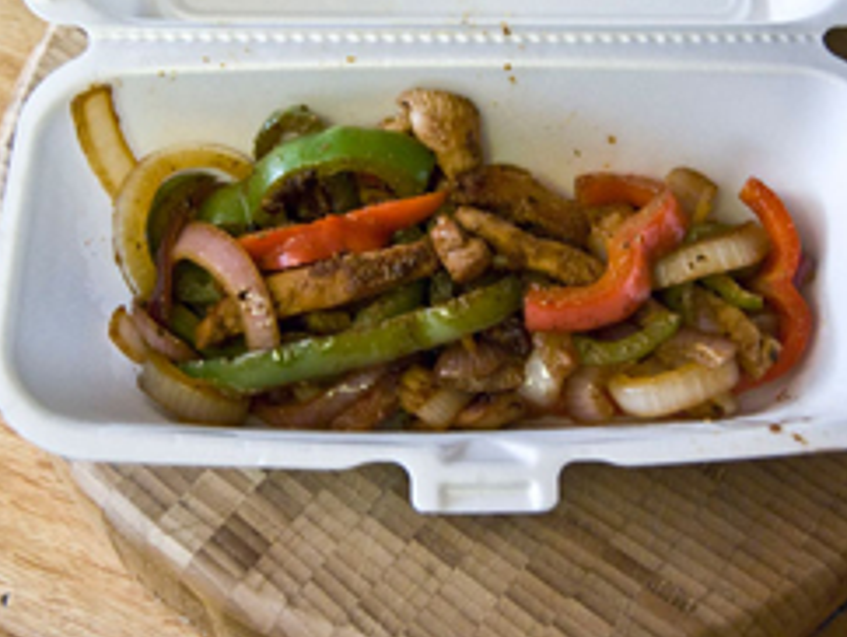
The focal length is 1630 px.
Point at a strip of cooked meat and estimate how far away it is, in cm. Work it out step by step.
Location: (327, 285)
Edges: (197, 330), (432, 253)
Apparent size = √((432 - 197)² + (330 - 253)²) = 247 px
Physical size ≈ 6.0 cm
Distance from the camera = focal length · physical size / apparent size = 1630 · 6.0 / 247 = 39.6 cm
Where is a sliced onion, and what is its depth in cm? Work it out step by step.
Location: (145, 197)
Edges: (117, 260), (204, 145)
Apparent size = √((204 - 117)² + (260 - 145)²) = 144 px
Physical size ≈ 3.6 cm
Distance from the camera = focal length · physical size / apparent size = 1630 · 3.6 / 144 = 40.8 cm
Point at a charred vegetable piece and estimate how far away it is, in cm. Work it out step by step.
Location: (362, 344)
Edges: (187, 372), (519, 302)
Apparent size = √((519 - 187)² + (372 - 302)²) = 339 px
Physical size ≈ 8.1 cm
Distance from the camera = focal length · physical size / apparent size = 1630 · 8.1 / 339 = 38.9 cm
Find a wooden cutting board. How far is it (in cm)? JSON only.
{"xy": [610, 533], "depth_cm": 36.7}
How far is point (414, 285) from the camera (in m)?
0.409
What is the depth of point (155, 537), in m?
0.363
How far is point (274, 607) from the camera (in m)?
0.355
